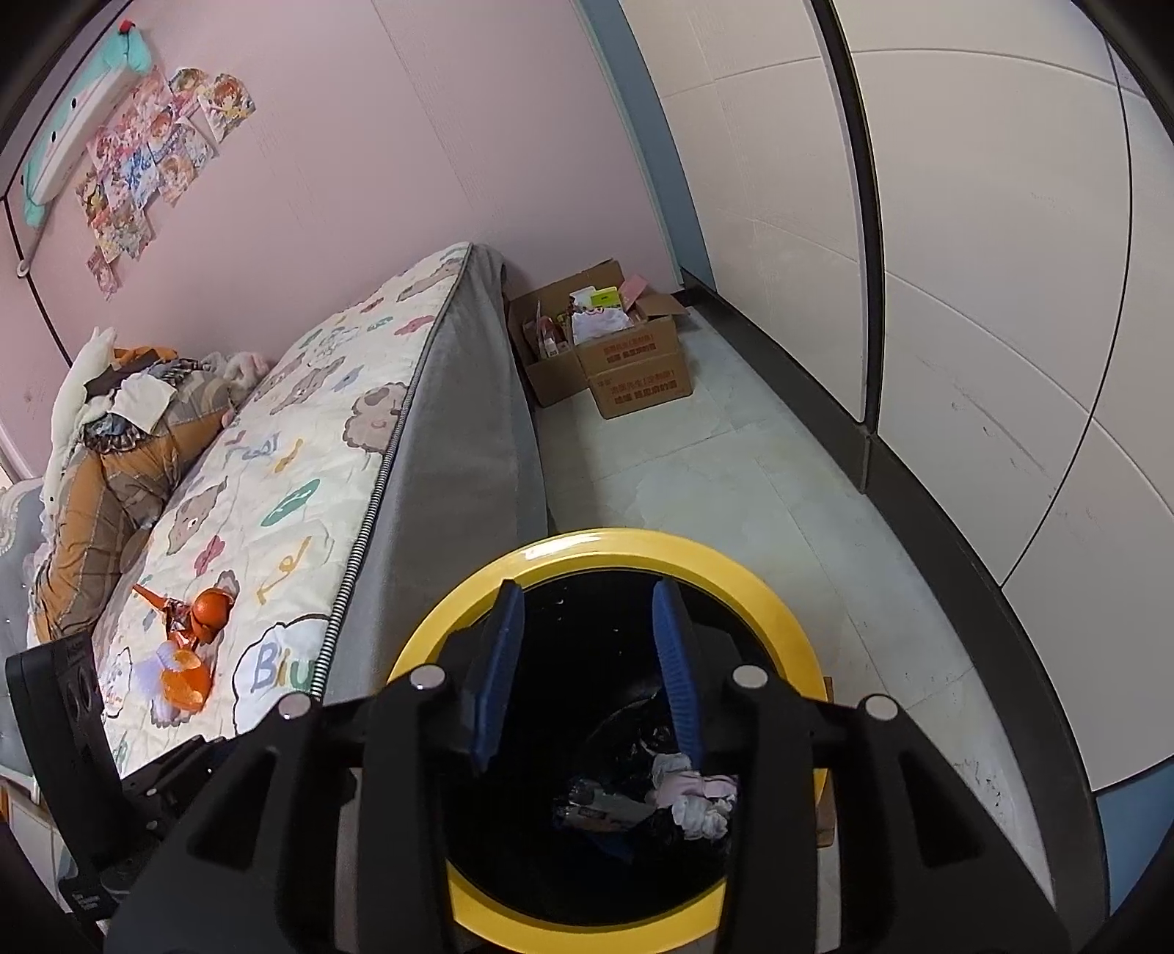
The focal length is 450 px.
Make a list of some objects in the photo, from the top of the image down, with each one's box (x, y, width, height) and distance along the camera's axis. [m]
- bed: [93, 244, 454, 532], 0.482 m
- cardboard box: [507, 259, 185, 159], 1.436 m
- cardboard box: [588, 349, 105, 70], 1.259 m
- yellow-rimmed black trash can: [391, 528, 435, 426], 0.310 m

